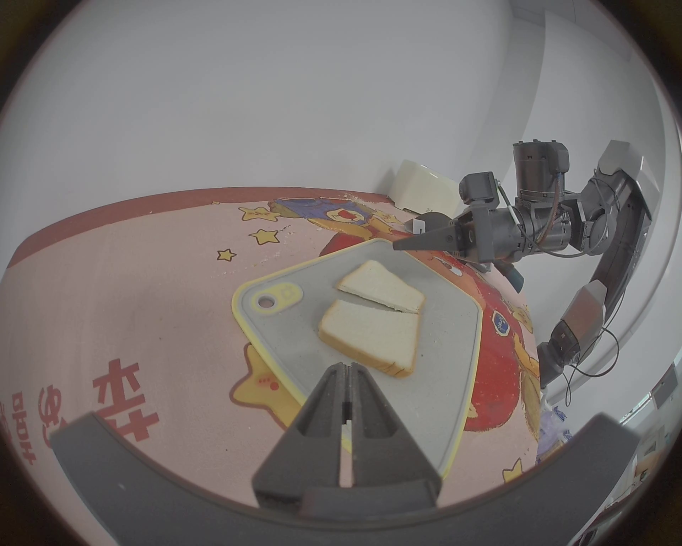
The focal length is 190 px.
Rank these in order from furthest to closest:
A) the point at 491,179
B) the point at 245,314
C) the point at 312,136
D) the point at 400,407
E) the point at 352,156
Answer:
the point at 352,156 → the point at 312,136 → the point at 491,179 → the point at 245,314 → the point at 400,407

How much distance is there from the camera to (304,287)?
6.67 inches

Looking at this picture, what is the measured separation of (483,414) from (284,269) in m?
0.228

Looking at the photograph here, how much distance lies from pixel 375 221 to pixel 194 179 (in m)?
0.376

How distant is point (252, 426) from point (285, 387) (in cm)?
3.0

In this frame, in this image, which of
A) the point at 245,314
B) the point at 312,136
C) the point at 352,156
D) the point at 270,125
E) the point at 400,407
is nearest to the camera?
the point at 400,407

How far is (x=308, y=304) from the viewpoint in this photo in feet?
0.510

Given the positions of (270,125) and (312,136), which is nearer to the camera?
(270,125)

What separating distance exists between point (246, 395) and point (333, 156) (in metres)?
0.530

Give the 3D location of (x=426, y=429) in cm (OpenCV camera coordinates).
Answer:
(5.6, 10.5, 9.4)

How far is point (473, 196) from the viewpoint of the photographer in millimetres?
165

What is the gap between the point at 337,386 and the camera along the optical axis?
0.066 m

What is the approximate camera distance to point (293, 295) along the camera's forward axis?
157mm

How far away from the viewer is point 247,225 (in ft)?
0.755

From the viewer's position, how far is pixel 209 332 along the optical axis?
0.357 feet

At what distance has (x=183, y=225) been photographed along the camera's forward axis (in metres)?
0.189

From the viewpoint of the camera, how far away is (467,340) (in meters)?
0.173

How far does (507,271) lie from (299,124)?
0.531 meters

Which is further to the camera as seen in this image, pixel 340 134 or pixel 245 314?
pixel 340 134

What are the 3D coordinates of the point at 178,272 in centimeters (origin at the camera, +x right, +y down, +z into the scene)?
(-15.0, 0.0, 13.6)

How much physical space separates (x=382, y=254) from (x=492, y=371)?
0.206m

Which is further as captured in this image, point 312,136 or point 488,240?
point 312,136

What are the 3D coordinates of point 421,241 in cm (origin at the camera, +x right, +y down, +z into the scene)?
(8.5, -3.4, 19.1)
